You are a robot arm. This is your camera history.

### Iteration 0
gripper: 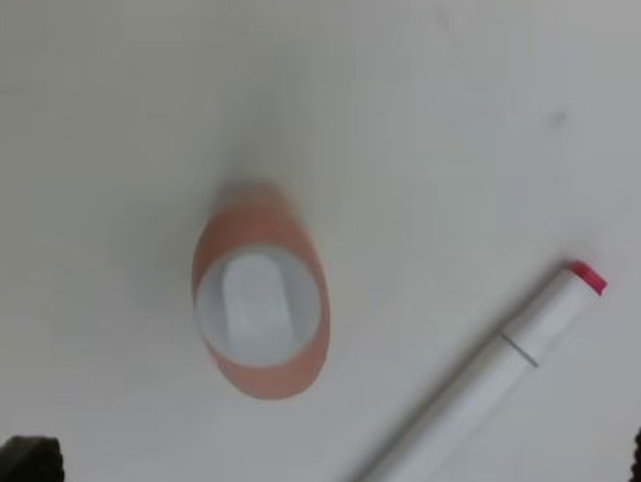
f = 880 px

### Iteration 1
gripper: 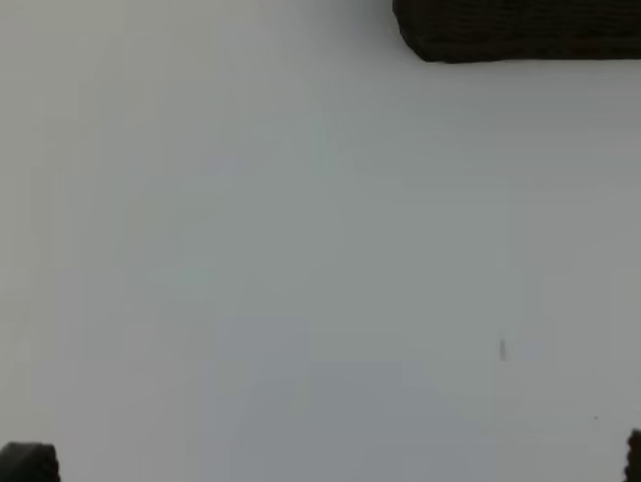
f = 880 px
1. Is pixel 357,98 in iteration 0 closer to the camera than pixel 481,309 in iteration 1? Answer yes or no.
Yes.
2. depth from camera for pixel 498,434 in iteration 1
About 39.5 centimeters.
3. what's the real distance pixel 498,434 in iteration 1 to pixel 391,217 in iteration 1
About 12.9 centimeters.
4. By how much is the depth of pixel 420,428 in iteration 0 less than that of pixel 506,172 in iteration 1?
19.0 centimeters.
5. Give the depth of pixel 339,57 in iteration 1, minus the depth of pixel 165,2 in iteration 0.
26.5 centimeters.
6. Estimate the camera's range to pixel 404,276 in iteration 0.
About 29.0 centimeters.
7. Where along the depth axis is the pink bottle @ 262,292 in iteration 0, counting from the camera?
About 17.3 centimeters.
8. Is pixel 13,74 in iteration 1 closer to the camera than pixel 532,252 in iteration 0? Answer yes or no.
No.
